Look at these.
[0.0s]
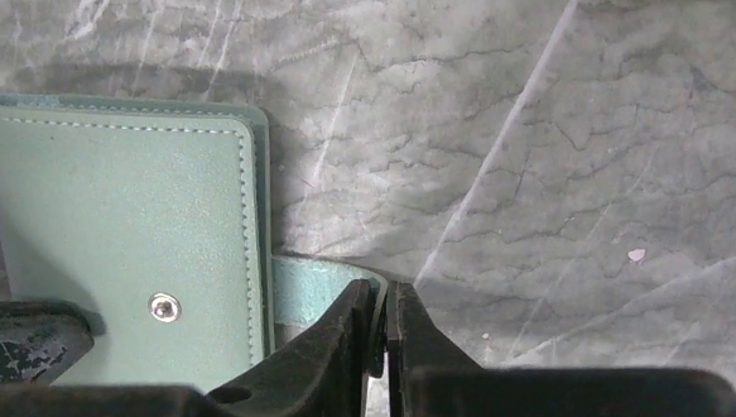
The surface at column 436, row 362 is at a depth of 9 centimeters.
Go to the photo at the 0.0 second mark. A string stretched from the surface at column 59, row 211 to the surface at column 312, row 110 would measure 7 centimeters.
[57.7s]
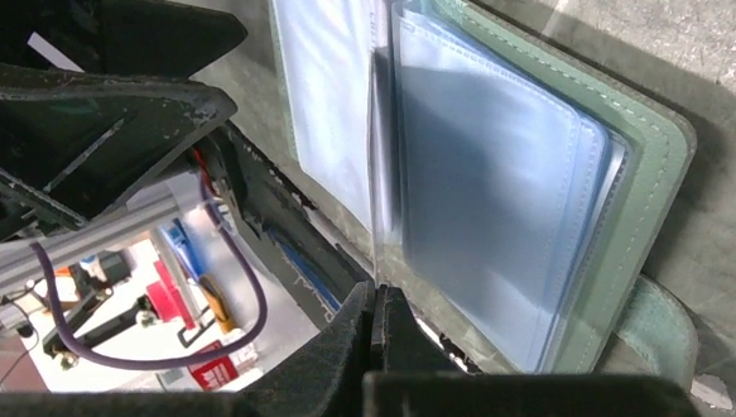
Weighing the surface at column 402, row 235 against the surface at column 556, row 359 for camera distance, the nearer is the surface at column 556, row 359.
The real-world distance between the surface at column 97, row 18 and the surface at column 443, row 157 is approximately 18 centimeters.
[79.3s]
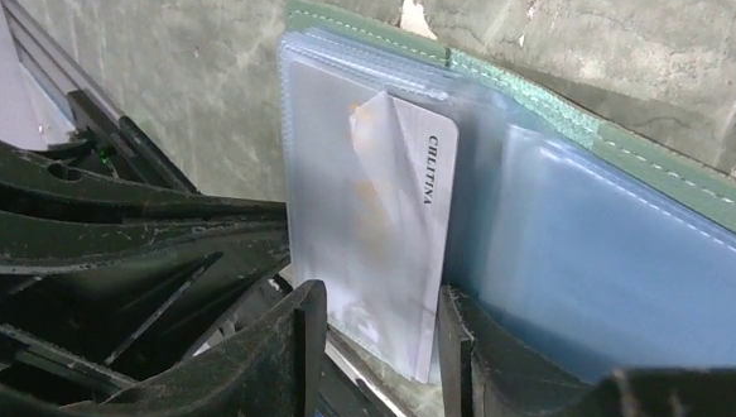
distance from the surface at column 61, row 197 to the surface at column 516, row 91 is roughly 13 centimeters
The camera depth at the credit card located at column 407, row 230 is 14 centimeters.
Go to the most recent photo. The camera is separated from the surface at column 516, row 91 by 11 centimeters.
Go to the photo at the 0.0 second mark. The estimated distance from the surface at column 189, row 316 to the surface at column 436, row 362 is 9 centimeters.
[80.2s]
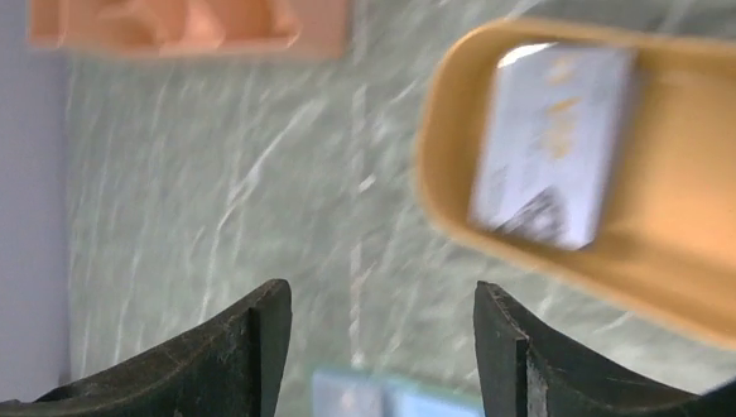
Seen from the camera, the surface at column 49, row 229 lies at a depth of 71 centimeters.
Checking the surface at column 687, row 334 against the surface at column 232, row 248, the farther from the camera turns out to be the surface at column 232, row 248.
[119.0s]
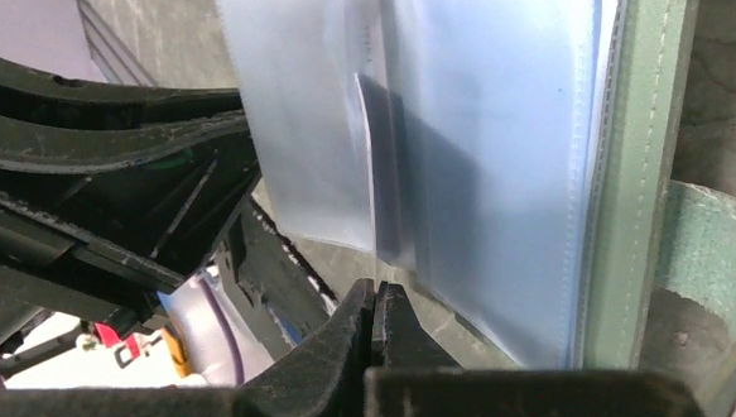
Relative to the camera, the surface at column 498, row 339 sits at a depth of 15 centimeters.
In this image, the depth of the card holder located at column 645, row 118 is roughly 10 centimeters.
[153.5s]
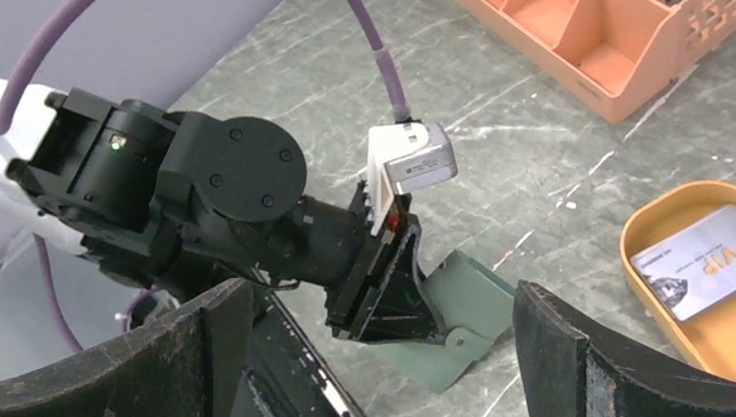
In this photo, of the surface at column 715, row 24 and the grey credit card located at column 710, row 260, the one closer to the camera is the grey credit card located at column 710, row 260.
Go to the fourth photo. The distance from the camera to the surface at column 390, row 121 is 35 centimeters.
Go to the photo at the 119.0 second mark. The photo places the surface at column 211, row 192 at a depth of 21 centimeters.
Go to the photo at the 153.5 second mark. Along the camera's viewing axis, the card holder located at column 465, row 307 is 43 centimeters out.
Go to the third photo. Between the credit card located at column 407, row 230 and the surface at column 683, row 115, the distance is 7 centimeters.
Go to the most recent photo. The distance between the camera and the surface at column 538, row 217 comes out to 48 centimeters.
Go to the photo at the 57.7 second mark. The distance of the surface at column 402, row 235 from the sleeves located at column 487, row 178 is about 6 centimeters.
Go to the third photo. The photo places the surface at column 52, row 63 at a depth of 47 centimeters.
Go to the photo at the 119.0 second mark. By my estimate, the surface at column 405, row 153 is 16 centimeters from the camera.
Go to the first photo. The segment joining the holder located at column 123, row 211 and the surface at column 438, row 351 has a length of 9 centimeters.
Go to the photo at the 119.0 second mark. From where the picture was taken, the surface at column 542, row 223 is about 12 centimeters away.
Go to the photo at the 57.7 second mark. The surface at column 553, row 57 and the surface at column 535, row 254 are 5 centimeters apart.
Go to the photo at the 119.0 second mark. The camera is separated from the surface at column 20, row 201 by 16 centimeters.
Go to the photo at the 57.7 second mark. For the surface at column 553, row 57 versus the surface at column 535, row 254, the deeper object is the surface at column 535, row 254.
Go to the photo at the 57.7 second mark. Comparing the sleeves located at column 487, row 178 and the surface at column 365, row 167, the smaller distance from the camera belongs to the sleeves located at column 487, row 178.
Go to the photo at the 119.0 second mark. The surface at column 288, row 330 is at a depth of 33 centimeters.
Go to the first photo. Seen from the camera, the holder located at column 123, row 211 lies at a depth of 14 centimeters.
